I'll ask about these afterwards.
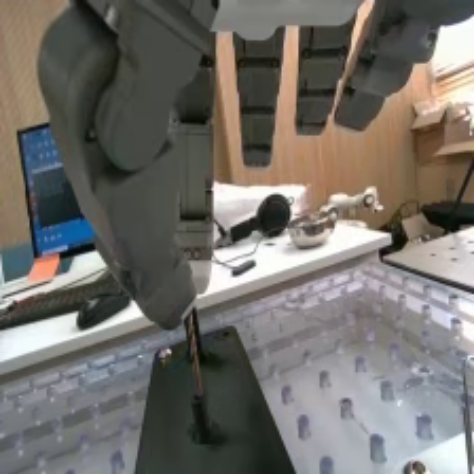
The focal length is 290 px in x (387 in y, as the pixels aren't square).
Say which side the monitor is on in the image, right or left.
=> Left.
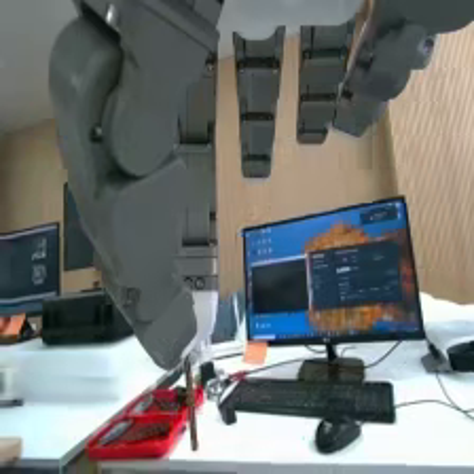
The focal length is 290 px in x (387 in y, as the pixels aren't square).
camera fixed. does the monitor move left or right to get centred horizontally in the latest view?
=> Left.
